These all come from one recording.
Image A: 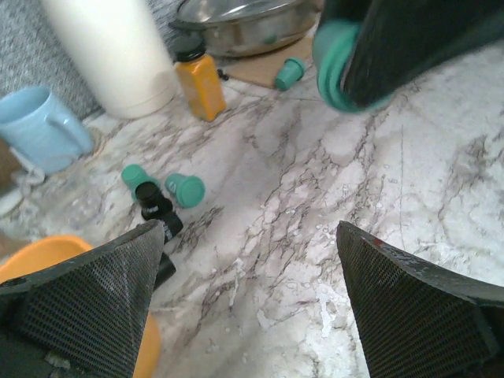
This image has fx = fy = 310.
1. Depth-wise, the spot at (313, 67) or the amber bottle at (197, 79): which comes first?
amber bottle at (197, 79)
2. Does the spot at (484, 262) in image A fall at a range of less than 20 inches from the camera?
Yes.
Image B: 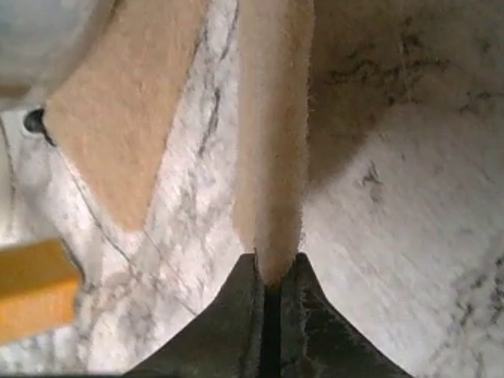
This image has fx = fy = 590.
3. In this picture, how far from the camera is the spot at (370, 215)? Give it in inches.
7.0
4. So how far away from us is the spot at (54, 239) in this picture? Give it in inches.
14.0
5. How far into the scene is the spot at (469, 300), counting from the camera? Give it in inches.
6.1
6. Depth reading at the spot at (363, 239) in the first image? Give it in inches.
4.6
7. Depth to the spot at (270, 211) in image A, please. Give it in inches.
13.0
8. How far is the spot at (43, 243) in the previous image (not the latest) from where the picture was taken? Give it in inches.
10.7
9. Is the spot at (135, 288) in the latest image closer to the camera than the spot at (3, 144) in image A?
Yes.
